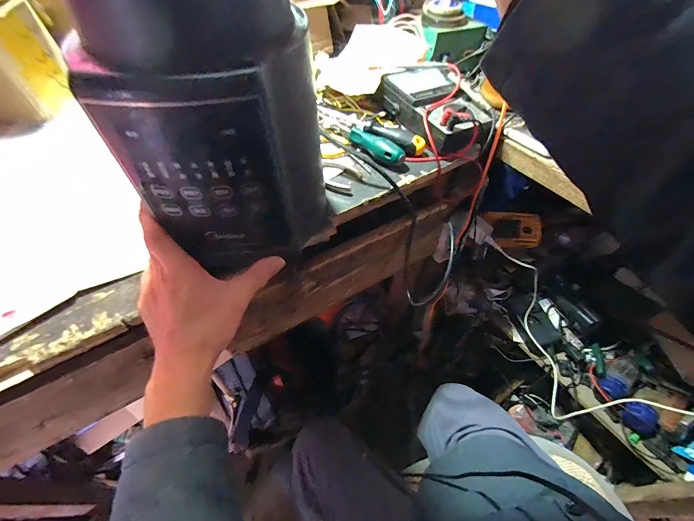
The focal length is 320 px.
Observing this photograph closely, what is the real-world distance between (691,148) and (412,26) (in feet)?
1.784

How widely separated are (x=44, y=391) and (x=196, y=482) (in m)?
0.253

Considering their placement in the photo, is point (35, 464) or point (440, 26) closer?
point (440, 26)

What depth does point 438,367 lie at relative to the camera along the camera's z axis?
3.143 feet

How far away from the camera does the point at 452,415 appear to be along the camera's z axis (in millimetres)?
572

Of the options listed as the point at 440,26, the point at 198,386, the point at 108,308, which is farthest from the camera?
the point at 440,26

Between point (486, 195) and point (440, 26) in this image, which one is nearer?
point (440, 26)

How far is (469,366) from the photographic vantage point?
36.55 inches

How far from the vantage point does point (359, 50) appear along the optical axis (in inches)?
21.57

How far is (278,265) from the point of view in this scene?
33.0cm

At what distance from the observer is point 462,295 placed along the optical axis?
77.4cm

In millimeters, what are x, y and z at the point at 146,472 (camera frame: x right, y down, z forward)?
(-142, 150, 228)

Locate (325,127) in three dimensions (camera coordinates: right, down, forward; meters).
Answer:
(-0.033, -0.206, 0.499)

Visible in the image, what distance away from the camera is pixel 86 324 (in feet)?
1.050

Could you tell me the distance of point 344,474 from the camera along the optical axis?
1.695 ft

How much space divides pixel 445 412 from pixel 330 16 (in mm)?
754

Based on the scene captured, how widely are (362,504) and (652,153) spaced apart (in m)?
0.544

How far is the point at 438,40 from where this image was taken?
21.88 inches

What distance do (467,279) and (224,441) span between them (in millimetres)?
666

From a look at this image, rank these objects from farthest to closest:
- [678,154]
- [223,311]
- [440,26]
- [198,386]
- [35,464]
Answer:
1. [35,464]
2. [440,26]
3. [223,311]
4. [198,386]
5. [678,154]

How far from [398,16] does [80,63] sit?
1.683ft

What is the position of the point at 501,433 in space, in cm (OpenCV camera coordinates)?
(25.1, 28.2, 52.6)

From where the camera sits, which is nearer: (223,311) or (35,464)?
(223,311)
